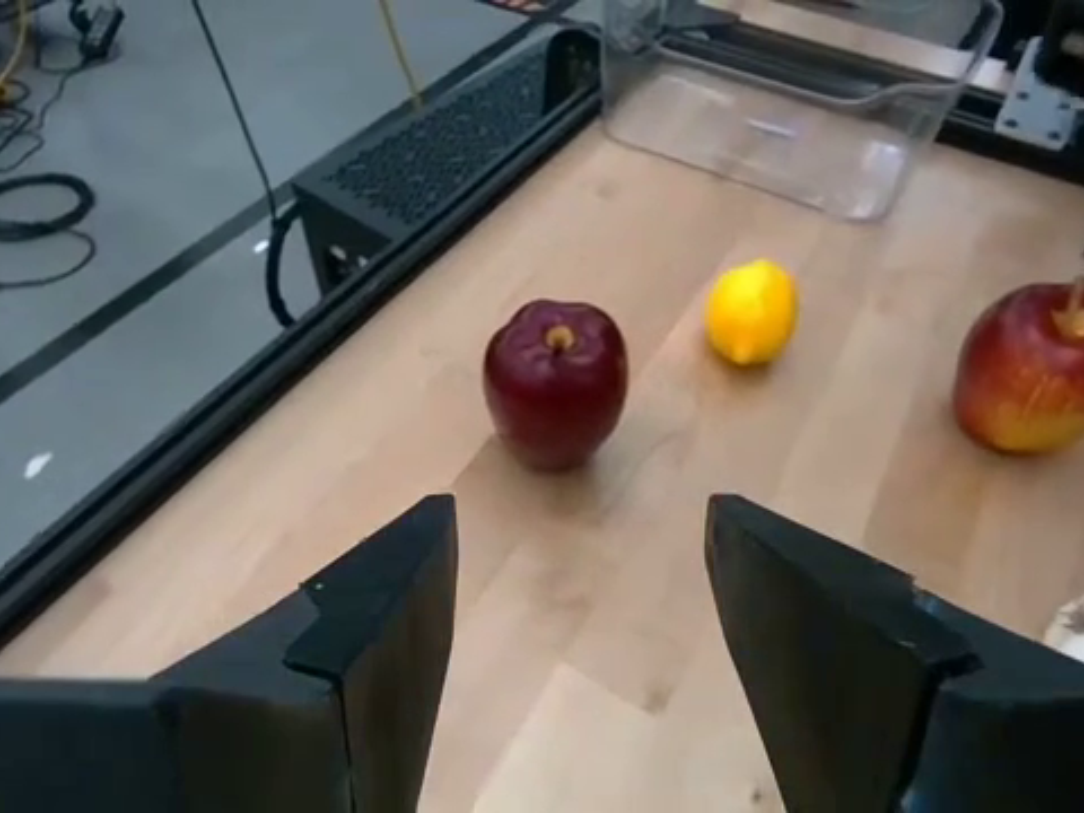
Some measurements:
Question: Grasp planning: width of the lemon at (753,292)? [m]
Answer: I'd estimate 0.049 m.

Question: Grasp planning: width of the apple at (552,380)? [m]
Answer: I'd estimate 0.066 m.

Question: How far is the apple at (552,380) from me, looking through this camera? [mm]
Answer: Looks like 326 mm.

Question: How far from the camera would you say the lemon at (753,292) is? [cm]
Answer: 40.8 cm or so.

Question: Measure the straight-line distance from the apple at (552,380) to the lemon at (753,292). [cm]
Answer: Approximately 15.2 cm.

